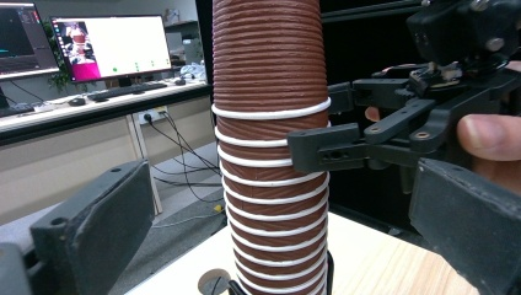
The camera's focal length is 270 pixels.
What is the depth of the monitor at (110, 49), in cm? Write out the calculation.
Actual size ≈ 35.4 cm
Endpoints: (110, 16), (111, 78)
Apparent size = √((111 − 110)² + (78 − 16)²) = 62 px
Depth = focal length × actual size ÷ apparent size = 270 × 35.4 ÷ 62 = 154.2 cm
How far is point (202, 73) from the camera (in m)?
1.821
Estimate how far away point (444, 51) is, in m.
0.145
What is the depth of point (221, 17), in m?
0.165
